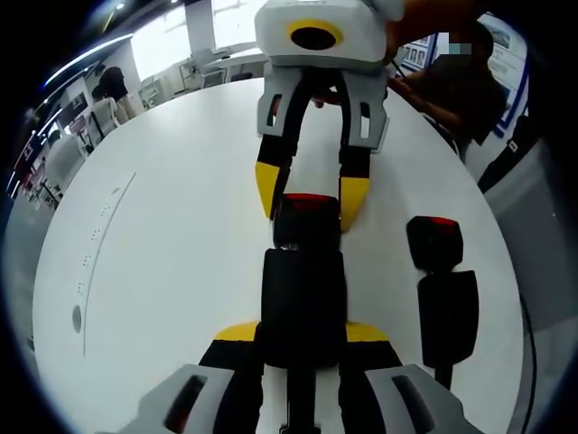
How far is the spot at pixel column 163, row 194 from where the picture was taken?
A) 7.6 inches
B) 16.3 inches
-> A
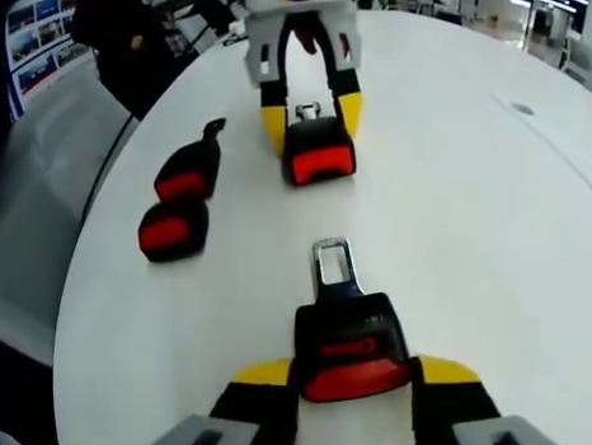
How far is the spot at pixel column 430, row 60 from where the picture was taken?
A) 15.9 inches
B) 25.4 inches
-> A
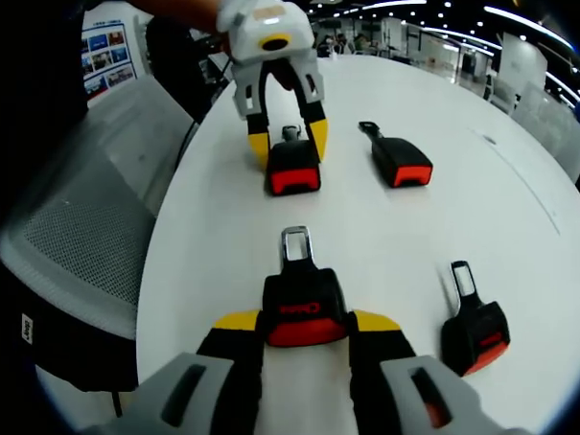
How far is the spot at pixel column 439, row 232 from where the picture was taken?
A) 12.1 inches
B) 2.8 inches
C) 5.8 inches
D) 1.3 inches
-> C
